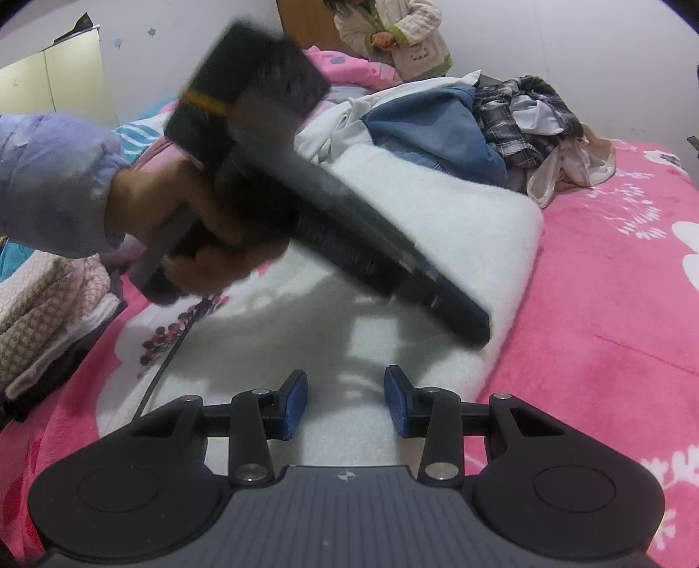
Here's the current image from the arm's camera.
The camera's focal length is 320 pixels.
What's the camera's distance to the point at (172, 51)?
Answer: 150.0 cm
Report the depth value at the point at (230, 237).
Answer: 15.3 cm
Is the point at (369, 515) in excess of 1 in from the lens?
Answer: yes
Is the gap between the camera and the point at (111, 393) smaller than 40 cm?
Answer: yes
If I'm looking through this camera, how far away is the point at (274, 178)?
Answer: 11.3 cm
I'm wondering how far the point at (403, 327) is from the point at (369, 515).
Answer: 12.9 cm
